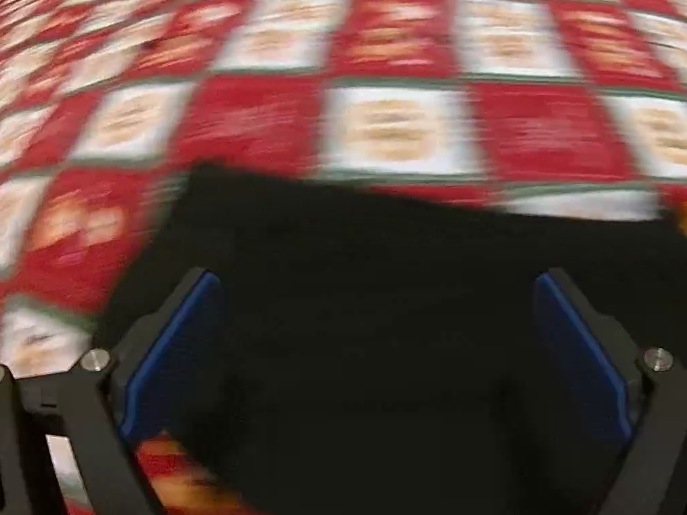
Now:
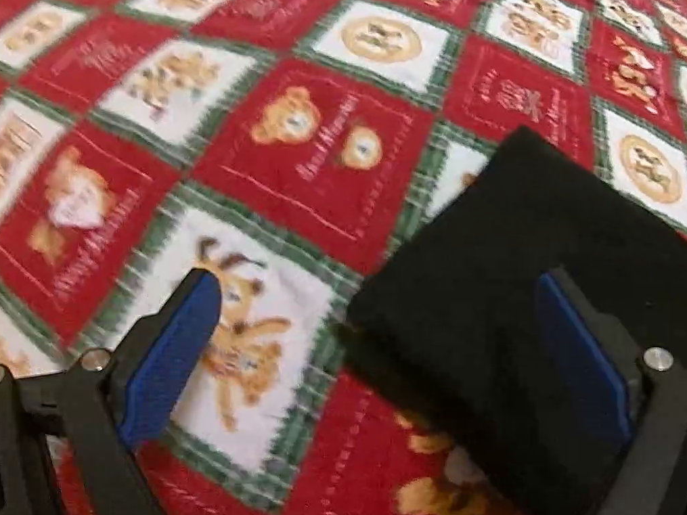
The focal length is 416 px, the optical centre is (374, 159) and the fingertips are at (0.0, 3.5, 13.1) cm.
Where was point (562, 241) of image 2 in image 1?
[216, 252]
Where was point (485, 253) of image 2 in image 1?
[157, 283]
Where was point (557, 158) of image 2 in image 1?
[229, 175]
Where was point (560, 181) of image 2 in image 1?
[227, 195]
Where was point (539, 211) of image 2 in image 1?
[206, 231]
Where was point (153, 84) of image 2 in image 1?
out of view
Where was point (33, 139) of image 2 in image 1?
out of view
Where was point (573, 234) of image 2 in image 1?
[228, 240]
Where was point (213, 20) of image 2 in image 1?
[22, 155]
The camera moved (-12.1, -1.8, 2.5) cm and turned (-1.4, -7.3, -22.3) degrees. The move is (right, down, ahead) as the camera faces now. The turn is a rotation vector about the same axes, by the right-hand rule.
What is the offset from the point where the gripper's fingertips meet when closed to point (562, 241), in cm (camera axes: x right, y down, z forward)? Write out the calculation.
In image 1: (216, 252)
Lens distortion: too large to triangulate
Depth by eye ≈ 14.7 cm
Right of the camera ≈ 7.3 cm
Down from the camera ≈ 3.2 cm
Offset = (right, down, depth) − fingertips = (7.3, 3.2, 14.7) − (0.0, 3.5, 13.1) = (7.3, -0.3, 1.6) cm
Would the fingertips close on that exact spot? no
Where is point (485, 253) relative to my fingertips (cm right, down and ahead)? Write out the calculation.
In image 1: (157, 283)
Lens distortion: too large to triangulate
Depth by eye ≈ 13.7 cm
Right of the camera ≈ 3.8 cm
Down from the camera ≈ 3.3 cm
Offset = (right, down, depth) − fingertips = (3.8, 3.3, 13.7) − (0.0, 3.5, 13.1) = (3.8, -0.2, 0.6) cm
Would the fingertips close on that exact spot? maybe
